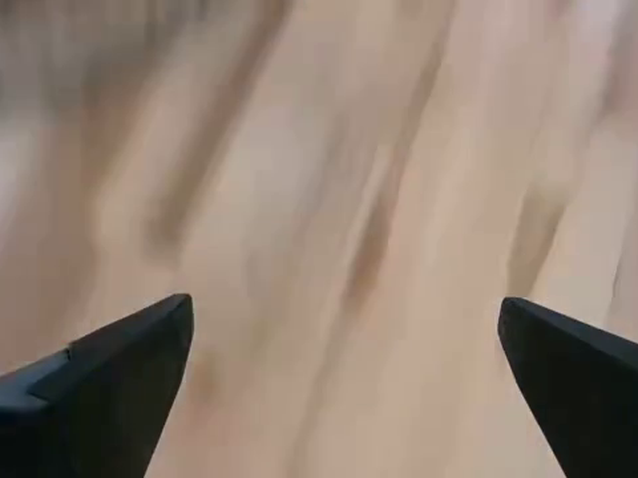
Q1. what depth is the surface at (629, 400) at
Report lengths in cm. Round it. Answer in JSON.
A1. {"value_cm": 7}

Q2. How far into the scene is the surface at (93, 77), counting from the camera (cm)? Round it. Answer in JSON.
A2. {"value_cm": 22}

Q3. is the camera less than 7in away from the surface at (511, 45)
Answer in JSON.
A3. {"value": false}

